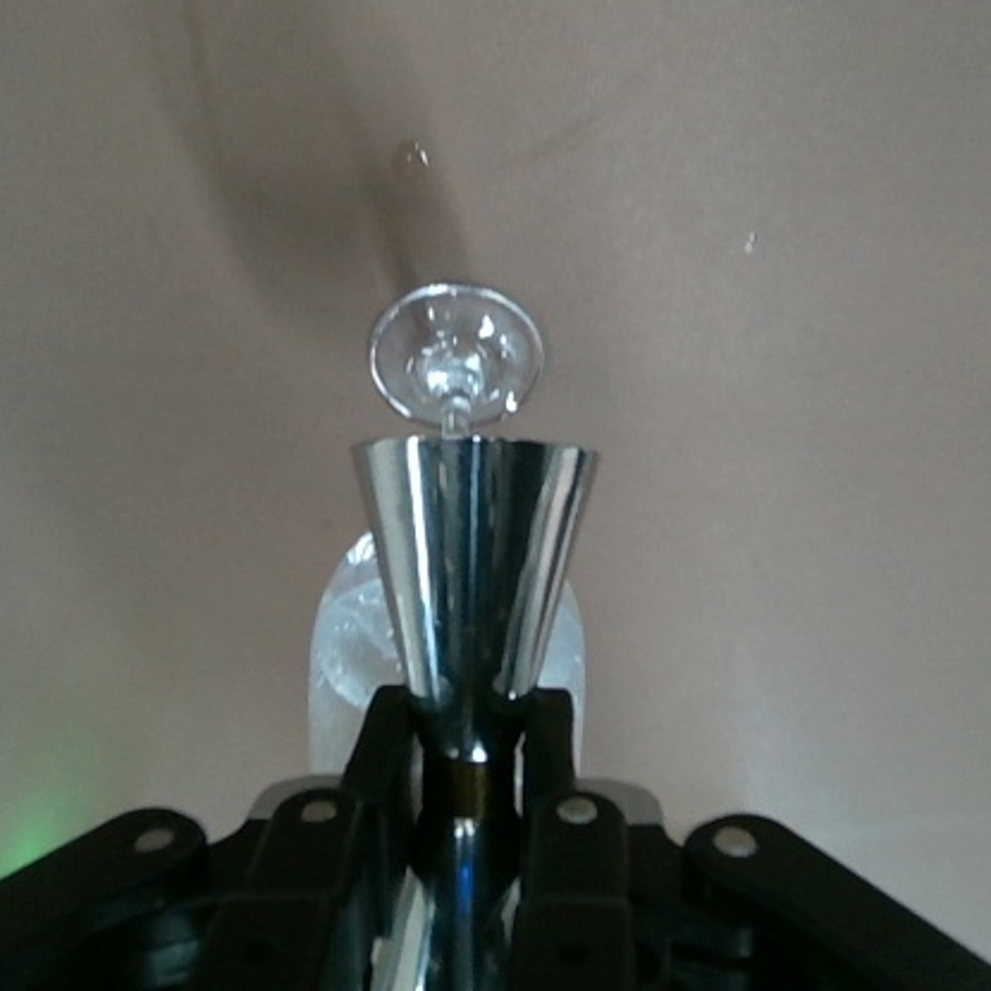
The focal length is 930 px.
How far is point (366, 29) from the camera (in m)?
0.29
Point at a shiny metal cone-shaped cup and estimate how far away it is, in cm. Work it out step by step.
Pixel: (476, 514)
Edge pixels: (477, 438), (477, 760)
Span in pixels = 760 − 438 = 322 px
Real span ≈ 4.9 cm
Distance = focal length × real span / span in pixels = 930 × 4.9 / 322 = 14.2 cm
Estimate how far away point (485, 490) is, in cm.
13.7
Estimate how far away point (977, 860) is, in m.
0.71
